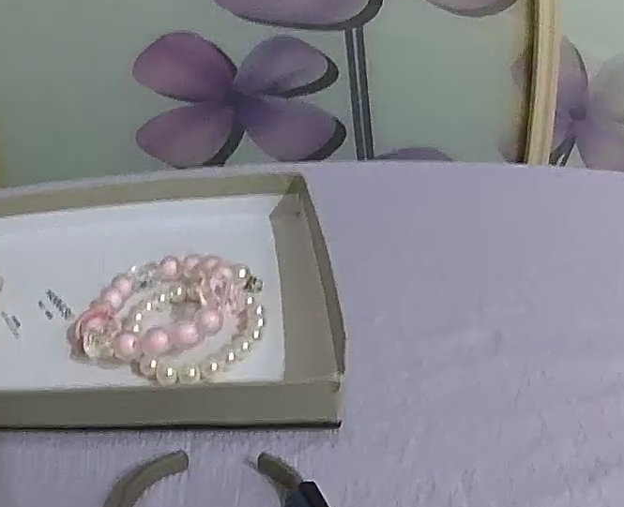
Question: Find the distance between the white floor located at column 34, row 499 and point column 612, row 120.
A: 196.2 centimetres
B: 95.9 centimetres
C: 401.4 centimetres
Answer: B: 95.9 centimetres

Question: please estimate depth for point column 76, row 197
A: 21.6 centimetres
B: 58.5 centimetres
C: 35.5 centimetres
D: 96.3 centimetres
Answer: C: 35.5 centimetres

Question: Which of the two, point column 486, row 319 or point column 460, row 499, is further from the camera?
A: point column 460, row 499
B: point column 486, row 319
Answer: B: point column 486, row 319

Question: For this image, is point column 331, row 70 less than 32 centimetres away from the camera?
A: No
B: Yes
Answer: A: No

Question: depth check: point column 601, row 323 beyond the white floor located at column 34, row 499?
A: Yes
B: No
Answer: A: Yes

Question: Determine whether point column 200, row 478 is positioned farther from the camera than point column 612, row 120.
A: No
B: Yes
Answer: A: No

